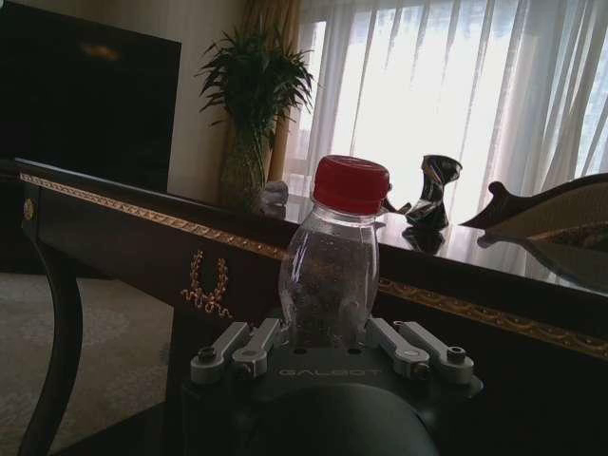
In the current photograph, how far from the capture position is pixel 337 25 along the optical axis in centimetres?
282.3

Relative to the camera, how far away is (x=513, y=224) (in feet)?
5.545

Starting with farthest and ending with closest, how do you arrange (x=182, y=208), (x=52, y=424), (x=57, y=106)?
(x=57, y=106) → (x=52, y=424) → (x=182, y=208)

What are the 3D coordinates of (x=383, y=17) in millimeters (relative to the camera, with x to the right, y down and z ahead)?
(594, -1515, 2625)

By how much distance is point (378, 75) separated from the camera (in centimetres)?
265.6

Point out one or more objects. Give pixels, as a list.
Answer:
- clear red-capped bottle (332, 261)

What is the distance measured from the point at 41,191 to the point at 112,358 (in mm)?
1091

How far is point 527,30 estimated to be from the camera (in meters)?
2.160

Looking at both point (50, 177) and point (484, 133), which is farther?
point (484, 133)

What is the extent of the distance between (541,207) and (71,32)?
2762 millimetres

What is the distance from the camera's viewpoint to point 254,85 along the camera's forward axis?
225.1cm

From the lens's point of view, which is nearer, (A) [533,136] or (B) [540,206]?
(B) [540,206]

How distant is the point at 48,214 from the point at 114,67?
2061 millimetres

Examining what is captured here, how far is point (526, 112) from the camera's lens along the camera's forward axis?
7.138 feet

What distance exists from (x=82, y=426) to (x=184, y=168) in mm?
2167

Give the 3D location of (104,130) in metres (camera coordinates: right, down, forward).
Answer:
(-1.265, -0.649, 2.401)

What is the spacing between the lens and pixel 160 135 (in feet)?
8.279

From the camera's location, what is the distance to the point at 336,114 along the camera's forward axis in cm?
284.8
